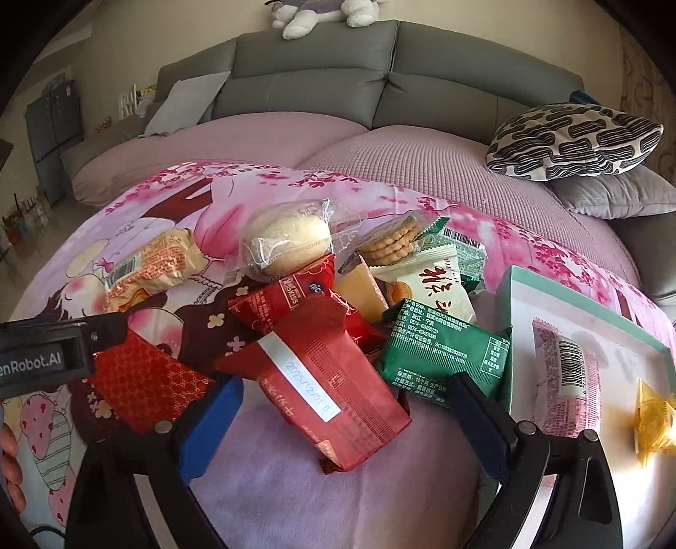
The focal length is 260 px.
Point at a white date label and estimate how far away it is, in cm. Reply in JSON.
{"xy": [299, 376], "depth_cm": 9.2}
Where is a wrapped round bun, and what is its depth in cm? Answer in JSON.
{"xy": [287, 240], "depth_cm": 15.1}
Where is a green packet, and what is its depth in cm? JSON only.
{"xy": [444, 346], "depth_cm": 11.5}
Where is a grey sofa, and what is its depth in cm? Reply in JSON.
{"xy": [317, 85], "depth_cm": 71.6}
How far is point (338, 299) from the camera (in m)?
0.12
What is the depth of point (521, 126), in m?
0.34
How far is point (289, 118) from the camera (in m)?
0.68
